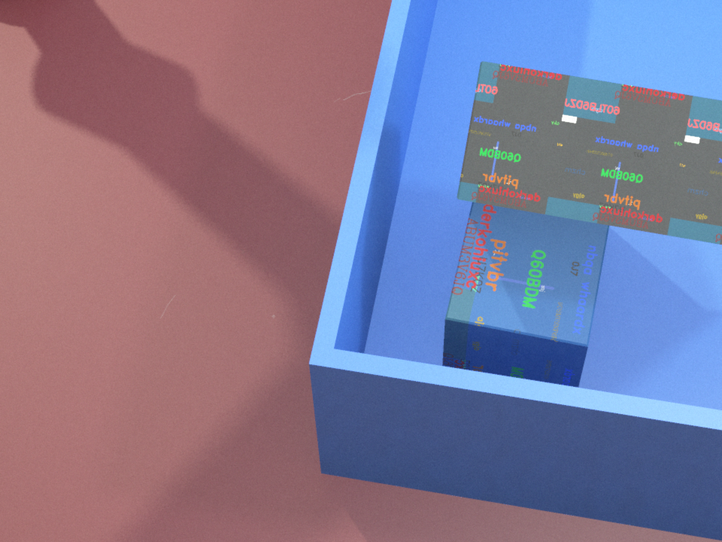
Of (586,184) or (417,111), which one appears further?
(417,111)

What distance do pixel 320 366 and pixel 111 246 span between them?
21.5cm

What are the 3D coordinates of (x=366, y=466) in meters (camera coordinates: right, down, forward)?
(0.003, 0.094, 0.730)

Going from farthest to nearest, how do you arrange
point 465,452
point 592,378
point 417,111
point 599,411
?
point 417,111, point 592,378, point 465,452, point 599,411

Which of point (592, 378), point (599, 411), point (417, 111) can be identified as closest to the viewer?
point (599, 411)

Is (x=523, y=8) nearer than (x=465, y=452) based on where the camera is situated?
No

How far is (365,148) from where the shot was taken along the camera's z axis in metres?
0.701

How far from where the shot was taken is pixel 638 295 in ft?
2.599

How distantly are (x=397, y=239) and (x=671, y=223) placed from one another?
0.640 feet

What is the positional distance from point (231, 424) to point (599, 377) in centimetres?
18.8

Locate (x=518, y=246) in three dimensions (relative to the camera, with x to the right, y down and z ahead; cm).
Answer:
(7.4, -1.2, 71.5)

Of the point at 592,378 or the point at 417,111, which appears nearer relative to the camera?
the point at 592,378

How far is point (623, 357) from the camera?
774mm

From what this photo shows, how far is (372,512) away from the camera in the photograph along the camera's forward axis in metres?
0.738

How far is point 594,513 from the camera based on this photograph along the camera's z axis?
0.727 metres

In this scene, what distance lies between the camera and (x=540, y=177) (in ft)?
2.160

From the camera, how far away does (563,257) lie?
0.712 metres

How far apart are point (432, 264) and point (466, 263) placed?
0.093 meters

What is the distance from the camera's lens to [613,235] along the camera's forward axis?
811 mm

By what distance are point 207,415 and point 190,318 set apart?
5.7 cm

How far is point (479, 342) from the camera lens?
709 mm

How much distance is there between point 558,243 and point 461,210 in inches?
4.48

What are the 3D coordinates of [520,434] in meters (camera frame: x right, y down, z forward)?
(0.070, 0.072, 0.666)
